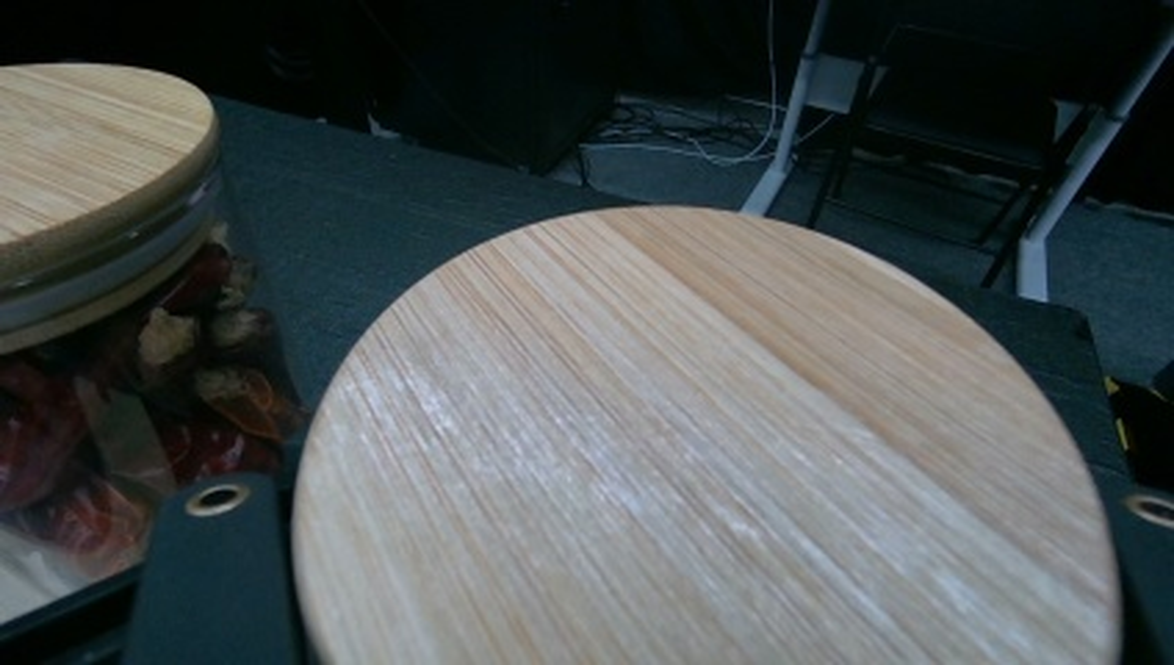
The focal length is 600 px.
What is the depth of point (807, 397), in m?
0.071
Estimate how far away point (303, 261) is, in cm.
20.8
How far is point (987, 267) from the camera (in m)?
1.643
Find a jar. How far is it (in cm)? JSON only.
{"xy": [707, 444], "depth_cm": 6.7}
